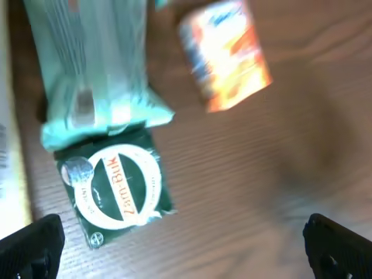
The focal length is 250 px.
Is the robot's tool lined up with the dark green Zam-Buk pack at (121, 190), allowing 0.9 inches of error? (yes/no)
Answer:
No
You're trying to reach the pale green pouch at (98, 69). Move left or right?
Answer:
My answer: left.
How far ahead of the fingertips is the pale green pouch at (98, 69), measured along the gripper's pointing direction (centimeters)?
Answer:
I'd say 7.1 centimeters.
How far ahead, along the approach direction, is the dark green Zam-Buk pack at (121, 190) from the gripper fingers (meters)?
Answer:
Approx. 0.061 meters.
